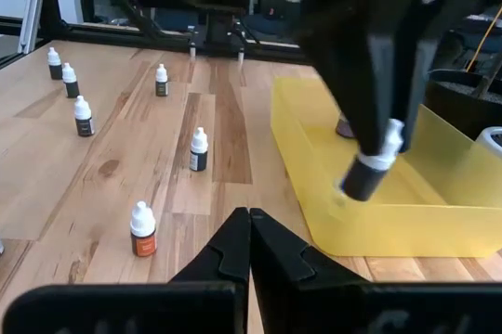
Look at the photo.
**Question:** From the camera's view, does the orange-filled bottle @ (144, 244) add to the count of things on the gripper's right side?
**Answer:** No.

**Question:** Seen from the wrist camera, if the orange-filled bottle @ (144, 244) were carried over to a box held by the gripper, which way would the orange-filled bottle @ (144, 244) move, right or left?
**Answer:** Right.

